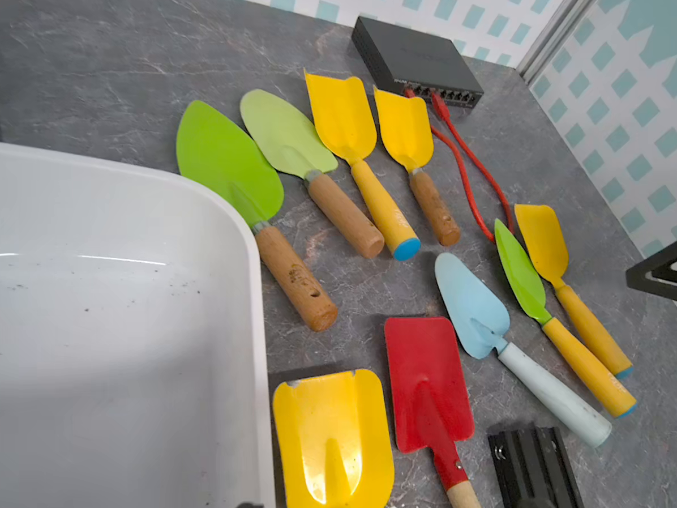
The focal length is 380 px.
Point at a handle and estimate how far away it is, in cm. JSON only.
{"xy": [311, 301], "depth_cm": 24.2}
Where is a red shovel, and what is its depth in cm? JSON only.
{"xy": [432, 407], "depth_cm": 27.8}
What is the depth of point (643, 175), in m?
0.631
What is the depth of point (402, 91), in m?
0.453
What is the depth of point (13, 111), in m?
0.246
